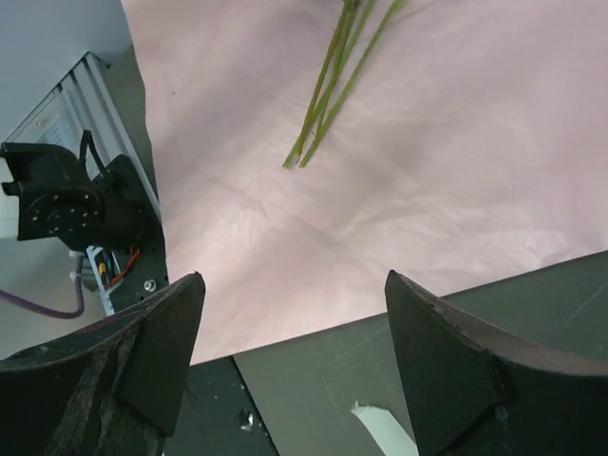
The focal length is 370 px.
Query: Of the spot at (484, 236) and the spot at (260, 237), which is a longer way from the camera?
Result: The spot at (260, 237), I'd say.
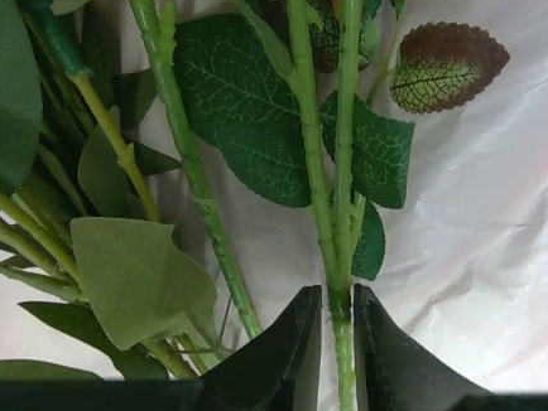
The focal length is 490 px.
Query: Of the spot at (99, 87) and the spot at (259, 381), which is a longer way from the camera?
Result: The spot at (99, 87), I'd say.
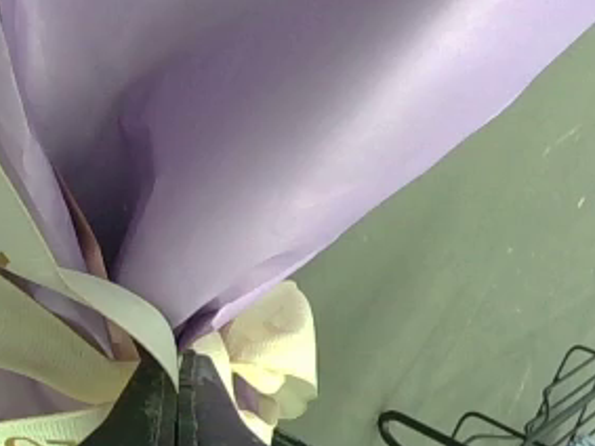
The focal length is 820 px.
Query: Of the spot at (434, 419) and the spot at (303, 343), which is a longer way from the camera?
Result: The spot at (434, 419), I'd say.
